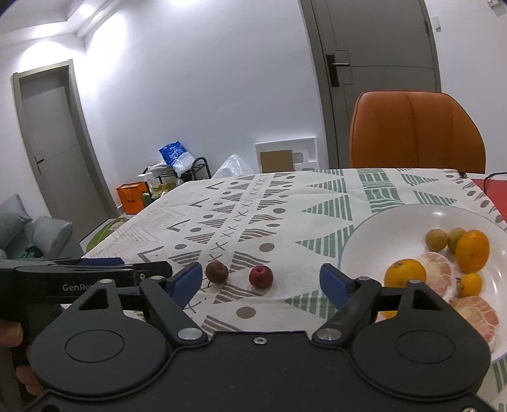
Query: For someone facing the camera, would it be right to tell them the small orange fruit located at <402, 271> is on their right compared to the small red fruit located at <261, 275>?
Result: no
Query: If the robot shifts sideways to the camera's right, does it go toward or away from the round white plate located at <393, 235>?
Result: toward
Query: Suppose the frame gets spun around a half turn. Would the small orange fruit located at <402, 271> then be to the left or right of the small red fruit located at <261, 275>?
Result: left
